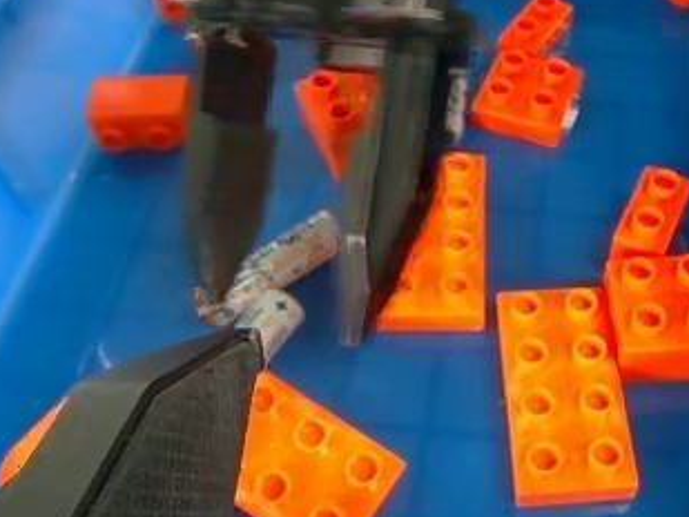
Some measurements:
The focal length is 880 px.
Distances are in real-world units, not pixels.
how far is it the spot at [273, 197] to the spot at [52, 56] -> About 8.0 centimeters
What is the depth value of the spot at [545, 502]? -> About 21.0 centimeters
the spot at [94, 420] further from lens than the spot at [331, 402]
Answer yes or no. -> No
